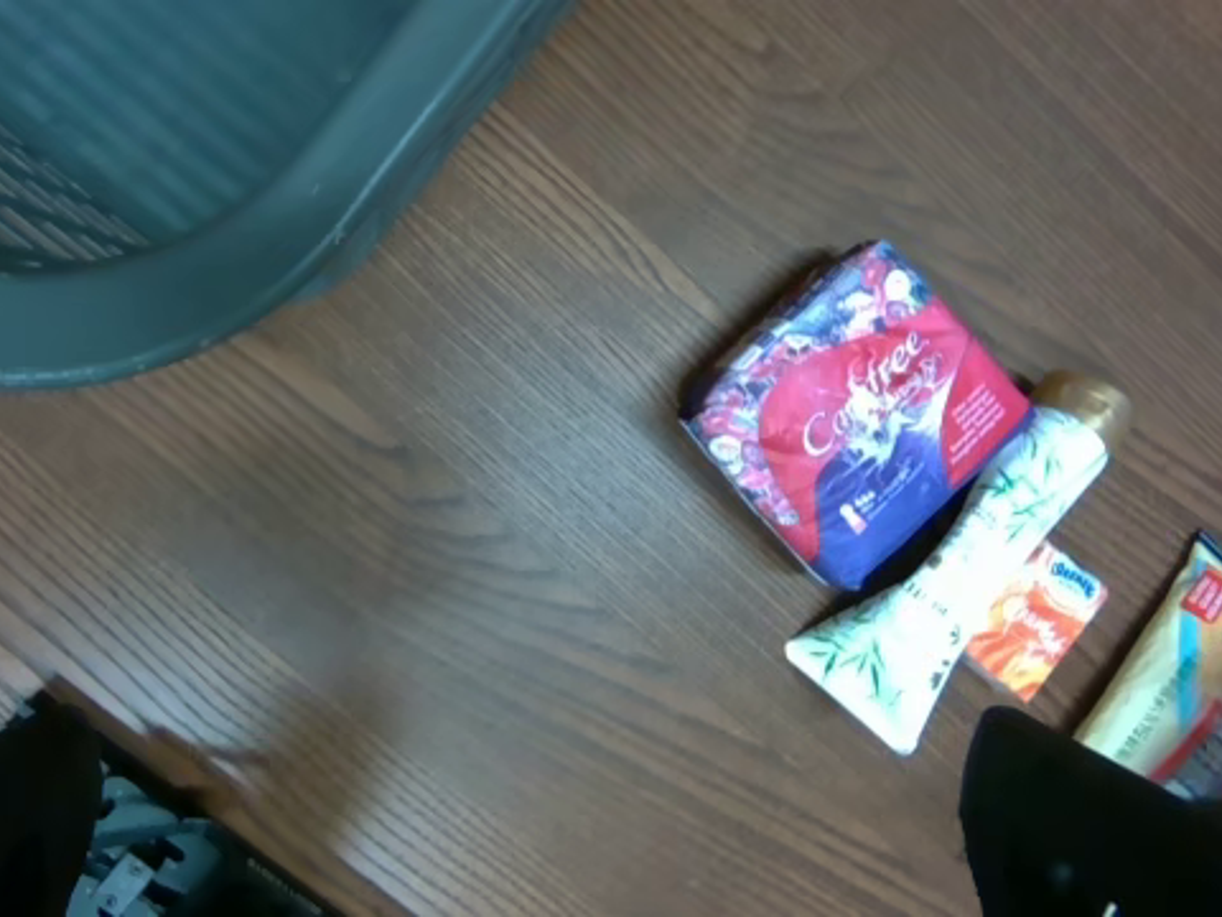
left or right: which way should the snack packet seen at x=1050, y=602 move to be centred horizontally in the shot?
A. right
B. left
B. left
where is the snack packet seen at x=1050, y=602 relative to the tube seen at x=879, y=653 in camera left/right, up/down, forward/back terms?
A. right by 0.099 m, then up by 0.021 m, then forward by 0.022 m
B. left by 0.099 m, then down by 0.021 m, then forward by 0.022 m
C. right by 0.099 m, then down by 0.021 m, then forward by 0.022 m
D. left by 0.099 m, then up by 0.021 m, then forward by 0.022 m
A. right by 0.099 m, then up by 0.021 m, then forward by 0.022 m
